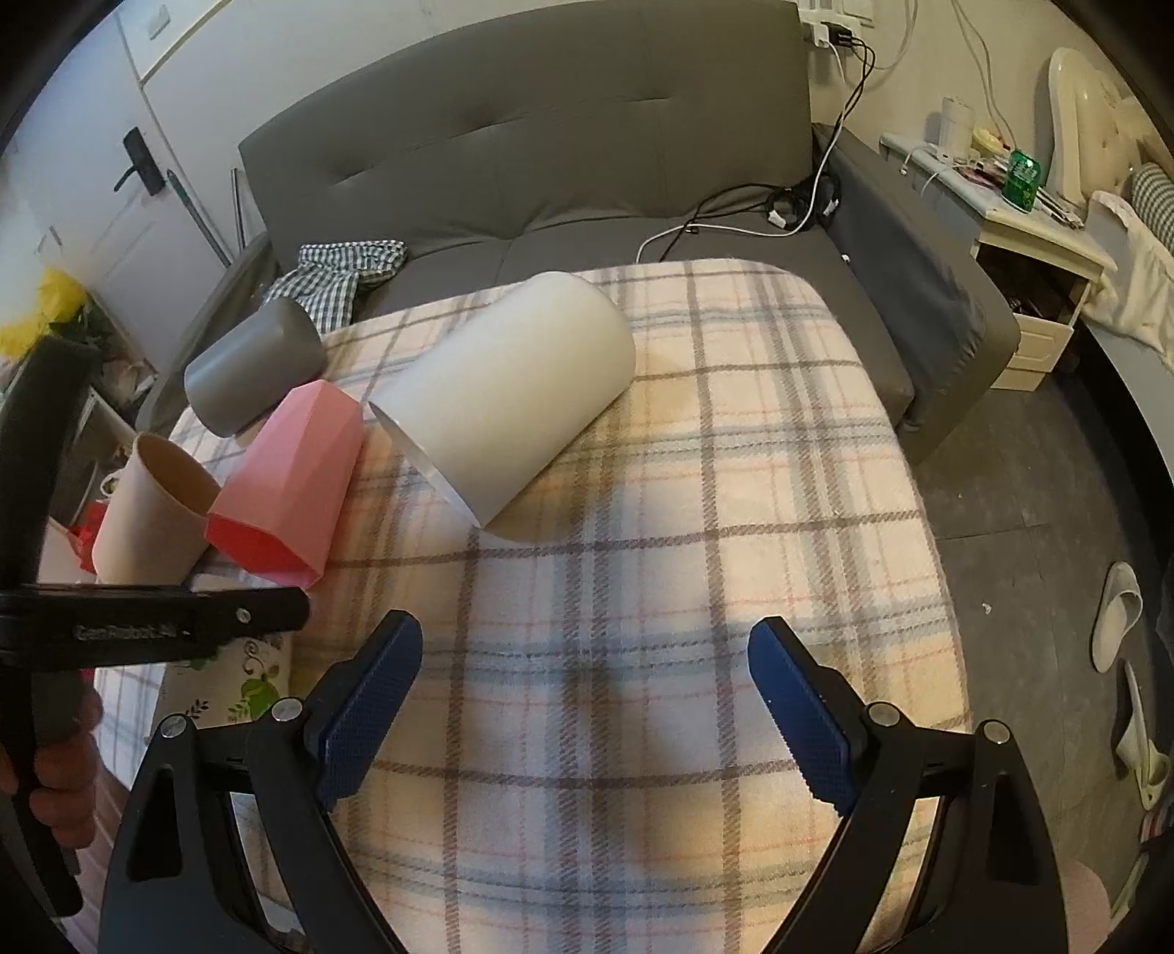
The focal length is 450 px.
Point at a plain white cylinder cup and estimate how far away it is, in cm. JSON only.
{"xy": [507, 389], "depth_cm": 15.6}
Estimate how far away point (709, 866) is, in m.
0.109
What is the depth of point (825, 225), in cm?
61.7
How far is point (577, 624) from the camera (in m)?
0.166
